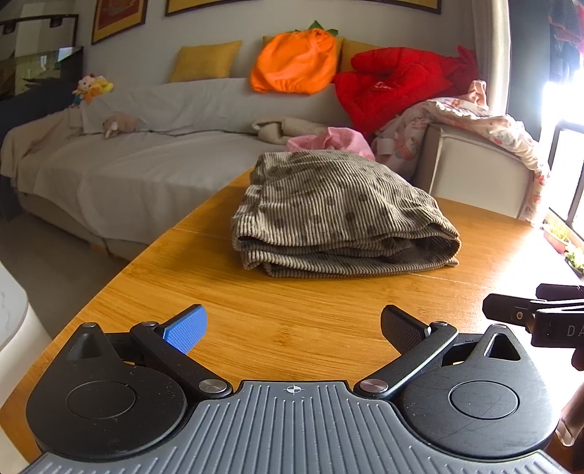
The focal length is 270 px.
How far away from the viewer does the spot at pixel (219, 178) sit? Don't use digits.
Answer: Sixty-six centimetres.
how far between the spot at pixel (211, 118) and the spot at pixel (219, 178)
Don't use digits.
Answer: Sixty-seven centimetres.
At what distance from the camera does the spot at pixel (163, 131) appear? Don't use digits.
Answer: One hundred twenty-five centimetres.
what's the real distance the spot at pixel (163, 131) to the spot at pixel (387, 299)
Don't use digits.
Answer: One hundred forty-three centimetres.
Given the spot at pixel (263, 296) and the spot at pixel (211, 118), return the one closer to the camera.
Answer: The spot at pixel (263, 296).
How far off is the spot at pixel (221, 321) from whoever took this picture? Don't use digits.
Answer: Eighteen centimetres.
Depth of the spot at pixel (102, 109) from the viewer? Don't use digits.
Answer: One hundred thirty-three centimetres.
